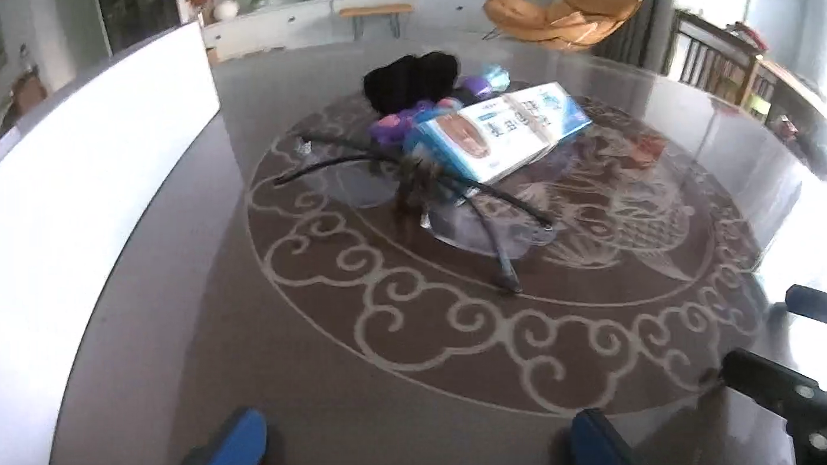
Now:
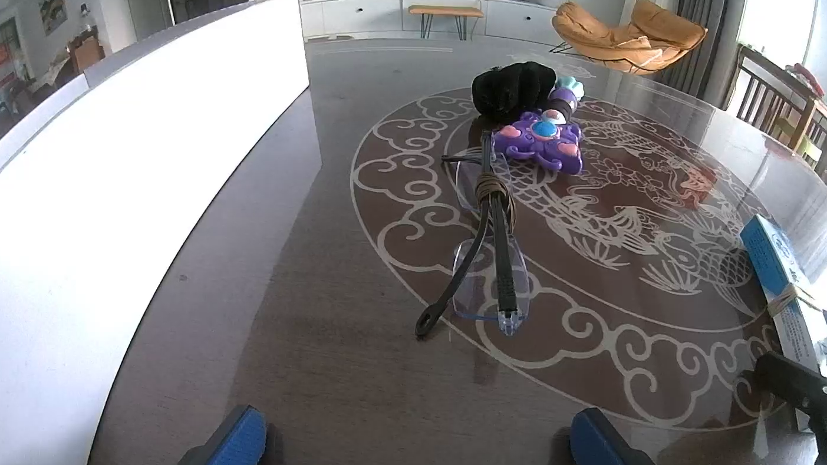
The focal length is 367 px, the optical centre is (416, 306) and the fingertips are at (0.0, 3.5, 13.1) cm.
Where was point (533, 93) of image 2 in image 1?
[427, 84]
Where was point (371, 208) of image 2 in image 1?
[264, 227]
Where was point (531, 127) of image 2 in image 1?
[412, 117]
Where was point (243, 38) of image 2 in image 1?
[152, 72]
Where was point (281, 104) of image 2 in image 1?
[192, 133]
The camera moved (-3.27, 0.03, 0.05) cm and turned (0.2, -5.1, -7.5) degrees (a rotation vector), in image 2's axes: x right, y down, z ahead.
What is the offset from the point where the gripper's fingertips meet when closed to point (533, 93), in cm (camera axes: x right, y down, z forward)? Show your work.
Same point in image 1: (427, 84)
Lens distortion: too large to triangulate
Estimated depth ≈ 21.1 cm
Right of the camera ≈ 8.0 cm
Down from the camera ≈ -14.6 cm
Offset = (right, down, depth) − fingertips = (8.0, -14.6, 21.1) − (0.0, 3.5, 13.1) = (8.0, -18.1, 8.0) cm
Would the fingertips close on that exact spot? no
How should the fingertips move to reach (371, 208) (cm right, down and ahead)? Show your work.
Same point in image 1: (264, 227)
Lens distortion: too large to triangulate
Estimated depth ≈ 17.5 cm
Right of the camera = (x − centre x) × depth ÷ focal length = (371 − 416) × 17.5 ÷ 367 = -2.1 cm
Down from the camera = (y − centre y) × depth ÷ focal length = (208 − 306) × 17.5 ÷ 367 = -4.7 cm
Offset = (right, down, depth) − fingertips = (-2.1, -4.7, 17.5) − (0.0, 3.5, 13.1) = (-2.1, -8.2, 4.4) cm
Would the fingertips close on that exact spot? no
